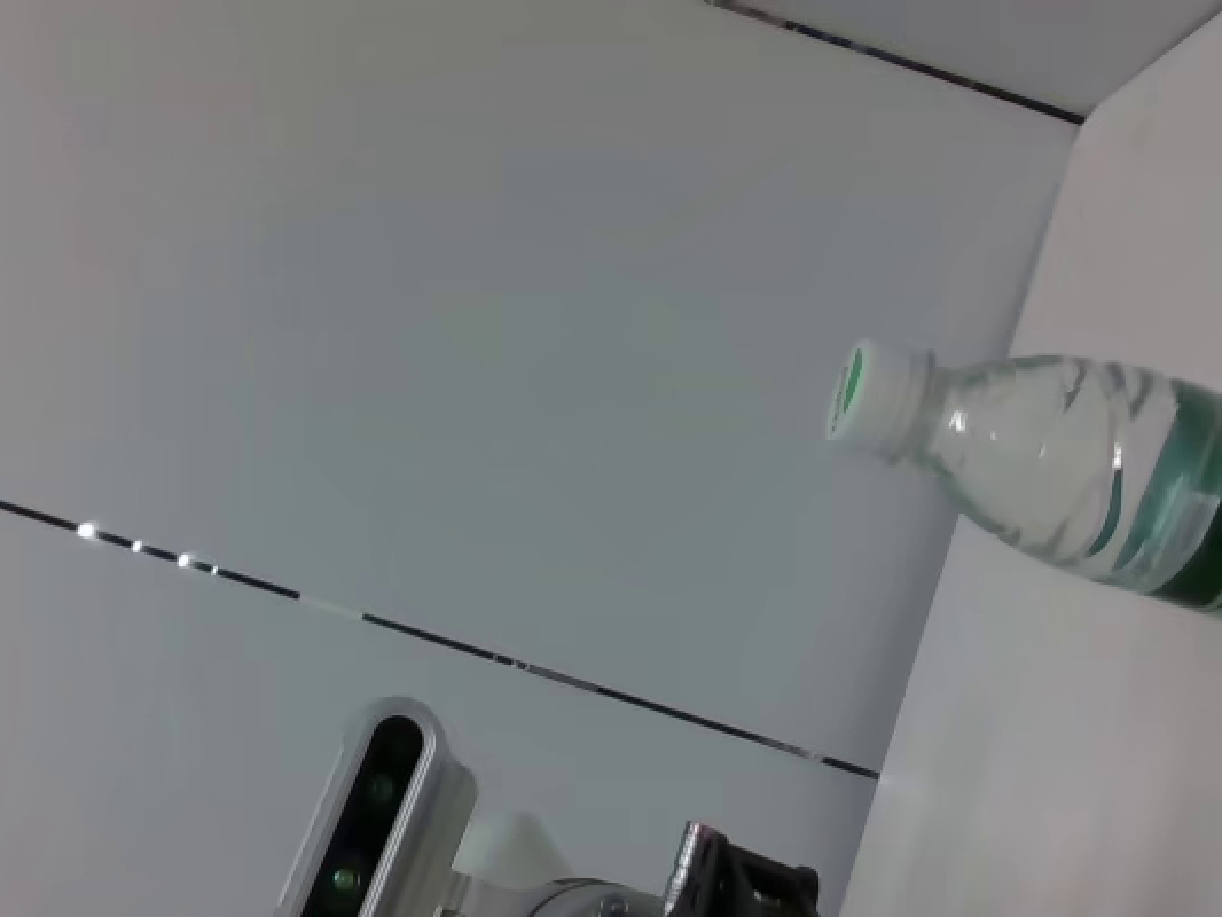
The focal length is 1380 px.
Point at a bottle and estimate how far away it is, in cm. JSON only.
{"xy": [1090, 464], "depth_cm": 37.2}
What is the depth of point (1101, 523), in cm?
37.5
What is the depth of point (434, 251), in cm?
81.1
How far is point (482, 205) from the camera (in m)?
0.81
